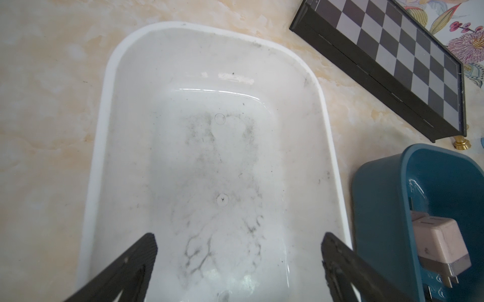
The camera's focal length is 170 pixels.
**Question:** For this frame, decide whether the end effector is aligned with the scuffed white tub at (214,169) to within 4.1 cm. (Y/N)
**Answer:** Y

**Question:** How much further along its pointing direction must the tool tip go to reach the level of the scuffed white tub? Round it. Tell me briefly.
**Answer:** About 8 cm along the axis.

